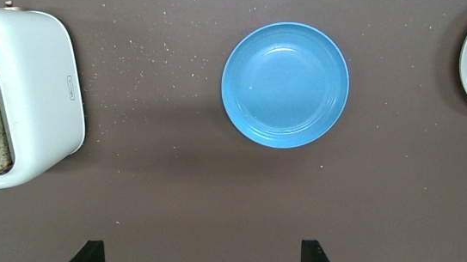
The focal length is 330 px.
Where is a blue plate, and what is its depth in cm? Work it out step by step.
Pixel: (285, 81)
Edge pixels: (222, 85), (348, 85)
Span in the image = 348 - 222 = 126 px
Actual span ≈ 19.7 cm
Distance from the camera = focal length × actual span / span in the image = 330 × 19.7 / 126 = 51.6 cm
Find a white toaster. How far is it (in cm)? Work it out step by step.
Pixel: (24, 46)
Edge pixels: (12, 10), (19, 184)
Span in the image = √((19 - 12)² + (184 - 10)²) = 174 px
Actual span ≈ 21.9 cm
Distance from the camera = focal length × actual span / span in the image = 330 × 21.9 / 174 = 41.5 cm
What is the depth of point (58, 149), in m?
0.473
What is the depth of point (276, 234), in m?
0.611
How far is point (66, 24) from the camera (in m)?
0.520
